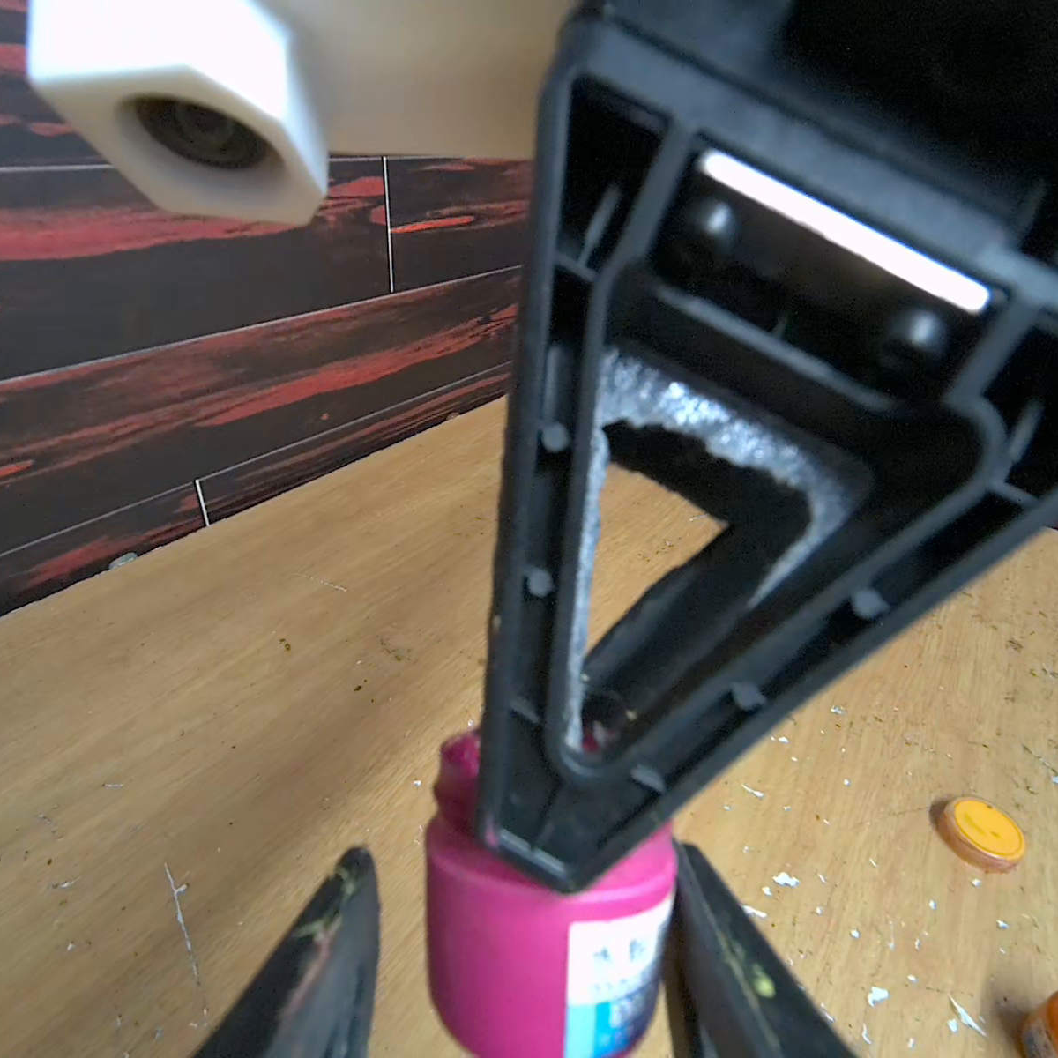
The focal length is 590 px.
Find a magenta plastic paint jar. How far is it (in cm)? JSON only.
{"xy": [544, 964], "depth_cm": 7.4}
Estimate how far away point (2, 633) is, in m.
0.401
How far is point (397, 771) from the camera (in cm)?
32.2
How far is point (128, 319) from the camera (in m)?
0.419
